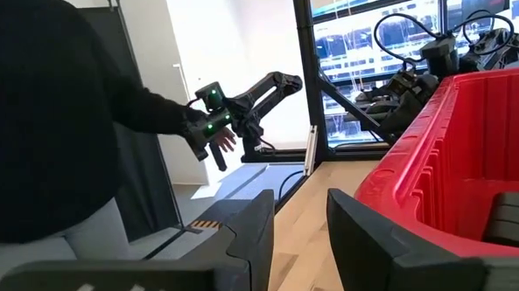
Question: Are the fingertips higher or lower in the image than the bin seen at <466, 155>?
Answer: The fingertips are lower in the image.

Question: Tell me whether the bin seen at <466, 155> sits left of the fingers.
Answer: no

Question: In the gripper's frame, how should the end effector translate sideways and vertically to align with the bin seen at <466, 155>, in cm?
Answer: Move the gripper 27.9 cm right and 9.9 cm down.

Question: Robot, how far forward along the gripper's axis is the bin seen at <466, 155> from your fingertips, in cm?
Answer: 30.4 cm or so.

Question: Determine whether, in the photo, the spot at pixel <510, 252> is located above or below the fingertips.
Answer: The spot at pixel <510, 252> appears below the fingertips in the photo.

